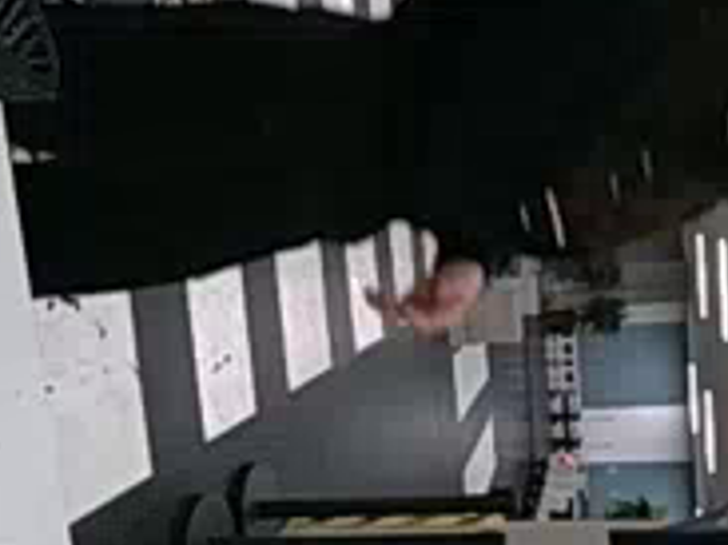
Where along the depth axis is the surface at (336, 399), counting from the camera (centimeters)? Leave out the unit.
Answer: 382.7
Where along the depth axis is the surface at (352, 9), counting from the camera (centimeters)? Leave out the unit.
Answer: 466.8
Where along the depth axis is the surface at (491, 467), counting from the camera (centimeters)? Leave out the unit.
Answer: 844.9
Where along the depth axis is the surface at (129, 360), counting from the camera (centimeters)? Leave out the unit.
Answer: 221.6
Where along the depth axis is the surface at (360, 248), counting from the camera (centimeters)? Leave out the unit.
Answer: 441.2
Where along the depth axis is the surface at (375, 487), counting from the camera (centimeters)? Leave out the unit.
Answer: 434.3
